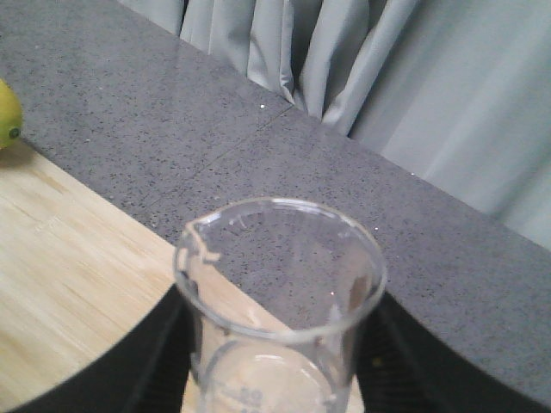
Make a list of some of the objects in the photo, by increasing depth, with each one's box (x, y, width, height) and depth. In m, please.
1. yellow lemon: [0, 78, 22, 71], 0.298 m
2. gray curtain: [179, 0, 372, 249], 0.503 m

